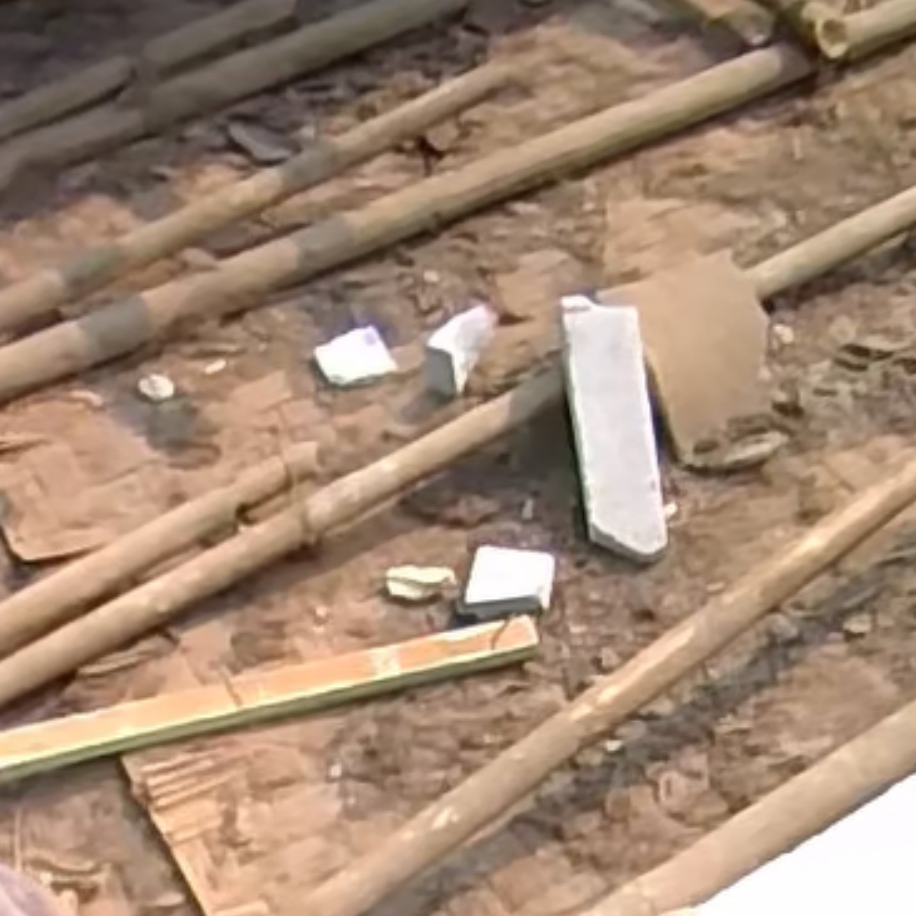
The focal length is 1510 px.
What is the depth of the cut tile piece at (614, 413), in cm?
147.8
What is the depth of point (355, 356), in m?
1.64
